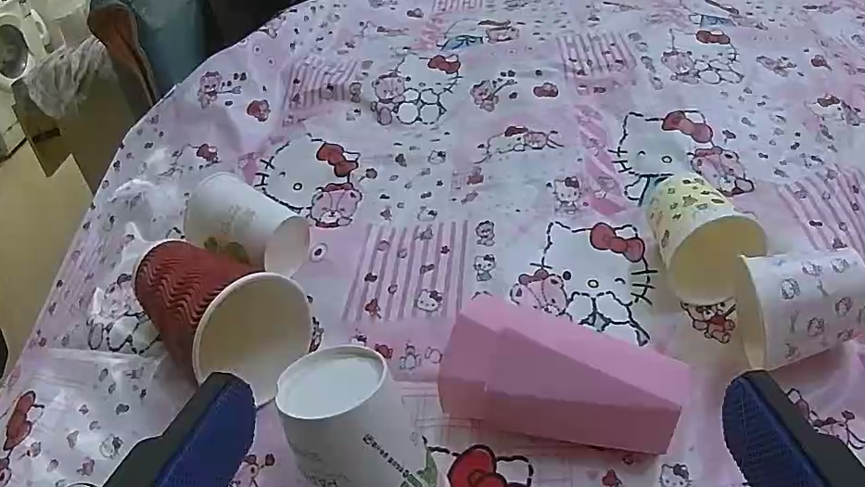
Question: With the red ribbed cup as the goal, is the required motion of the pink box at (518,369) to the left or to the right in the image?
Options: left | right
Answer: left

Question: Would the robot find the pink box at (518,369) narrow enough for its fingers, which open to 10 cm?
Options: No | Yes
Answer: Yes

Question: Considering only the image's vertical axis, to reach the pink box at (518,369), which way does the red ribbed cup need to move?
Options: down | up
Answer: down

